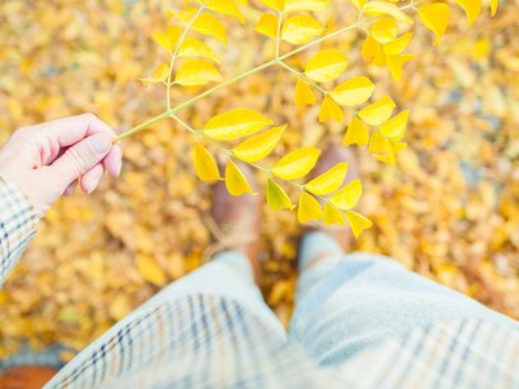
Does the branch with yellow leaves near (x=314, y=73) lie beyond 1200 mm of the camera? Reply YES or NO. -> NO.
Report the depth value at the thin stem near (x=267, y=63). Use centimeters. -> Approximately 67.7 cm.
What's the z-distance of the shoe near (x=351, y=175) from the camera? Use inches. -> Approximately 50.7 in.
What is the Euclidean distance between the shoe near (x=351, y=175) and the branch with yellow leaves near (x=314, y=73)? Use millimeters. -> Approximately 648 mm.
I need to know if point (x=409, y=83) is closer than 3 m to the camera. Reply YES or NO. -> YES.
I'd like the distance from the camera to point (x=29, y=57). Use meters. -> Approximately 1.322 m.
